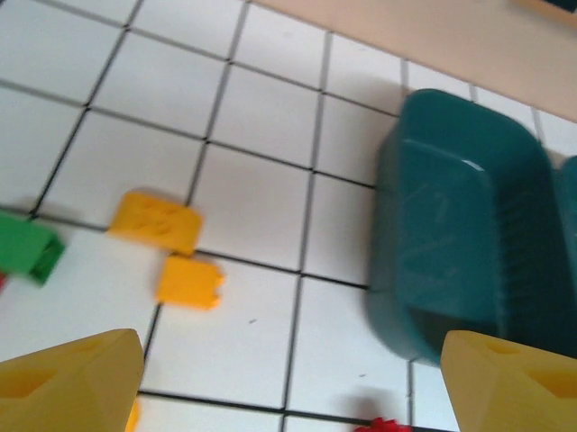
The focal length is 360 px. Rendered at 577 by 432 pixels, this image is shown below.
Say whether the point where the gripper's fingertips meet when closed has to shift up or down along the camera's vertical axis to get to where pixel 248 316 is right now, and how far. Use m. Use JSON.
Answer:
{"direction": "down", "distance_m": 0.038}

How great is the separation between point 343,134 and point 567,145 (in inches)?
12.97

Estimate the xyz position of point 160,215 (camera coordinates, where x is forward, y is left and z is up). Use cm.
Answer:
(25.4, 9.0, 0.2)

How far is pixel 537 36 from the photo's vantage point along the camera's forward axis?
392 mm

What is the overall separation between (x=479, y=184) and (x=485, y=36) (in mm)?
170

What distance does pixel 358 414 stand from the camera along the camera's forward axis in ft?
0.84

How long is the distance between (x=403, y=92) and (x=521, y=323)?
27.0 centimetres

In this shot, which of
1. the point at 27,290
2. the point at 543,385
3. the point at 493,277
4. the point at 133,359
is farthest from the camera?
the point at 493,277

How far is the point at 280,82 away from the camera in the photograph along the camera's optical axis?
364 mm

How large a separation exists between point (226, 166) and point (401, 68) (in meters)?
0.26

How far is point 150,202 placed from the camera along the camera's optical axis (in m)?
0.26

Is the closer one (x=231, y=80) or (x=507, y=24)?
(x=231, y=80)

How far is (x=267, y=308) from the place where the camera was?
0.27 meters

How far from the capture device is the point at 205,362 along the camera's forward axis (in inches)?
9.55

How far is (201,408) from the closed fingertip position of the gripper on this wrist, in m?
0.17

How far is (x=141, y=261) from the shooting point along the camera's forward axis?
25.7cm

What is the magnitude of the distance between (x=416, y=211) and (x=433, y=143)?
83 mm

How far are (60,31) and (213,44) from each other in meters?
0.13

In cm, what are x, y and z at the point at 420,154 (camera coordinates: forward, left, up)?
(37.2, -14.0, 6.7)

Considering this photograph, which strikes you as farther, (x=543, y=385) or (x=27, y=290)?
(x=27, y=290)

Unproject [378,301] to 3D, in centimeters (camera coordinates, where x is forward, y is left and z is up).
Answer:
(26.8, -6.9, -6.3)

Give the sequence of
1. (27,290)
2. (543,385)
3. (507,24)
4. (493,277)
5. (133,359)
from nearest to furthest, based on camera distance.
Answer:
(543,385) → (133,359) → (27,290) → (493,277) → (507,24)

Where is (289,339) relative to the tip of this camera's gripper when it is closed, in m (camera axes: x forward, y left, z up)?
(0.171, -0.001, -0.056)

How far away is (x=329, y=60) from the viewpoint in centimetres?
39.8

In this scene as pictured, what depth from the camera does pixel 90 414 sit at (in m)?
0.07

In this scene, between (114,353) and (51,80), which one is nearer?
(114,353)

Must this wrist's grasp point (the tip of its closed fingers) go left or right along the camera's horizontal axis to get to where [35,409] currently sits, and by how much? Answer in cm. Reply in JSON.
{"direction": "left", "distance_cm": 4.2}
